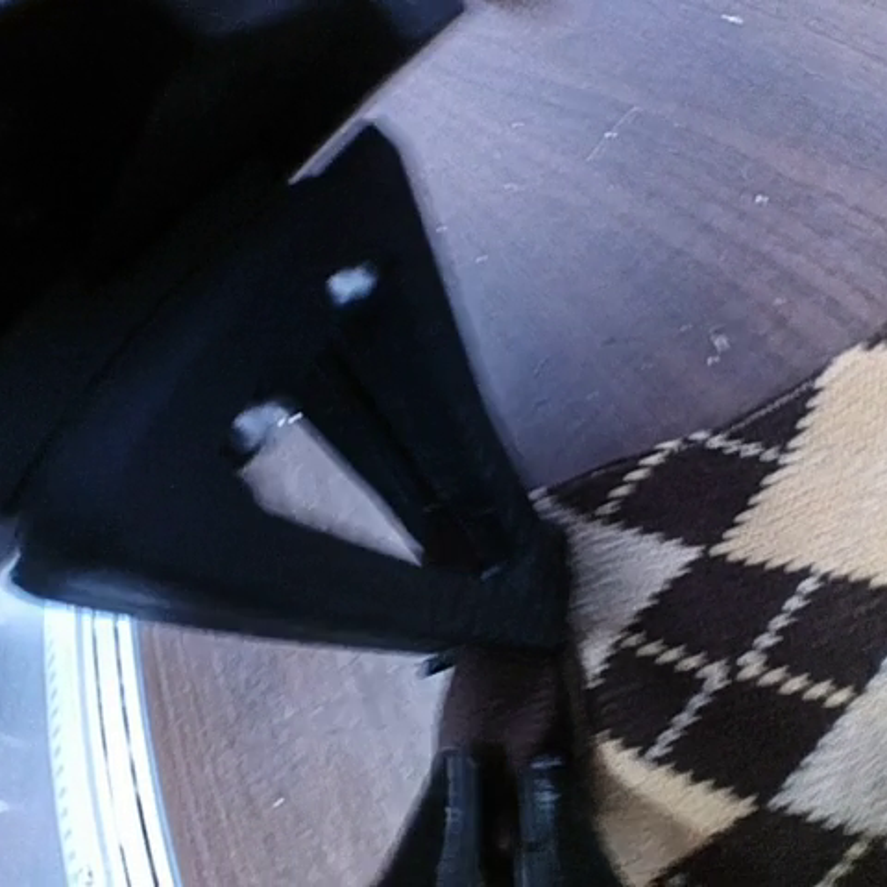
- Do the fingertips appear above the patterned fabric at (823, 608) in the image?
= no
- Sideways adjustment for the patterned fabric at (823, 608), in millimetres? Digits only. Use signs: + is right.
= +43
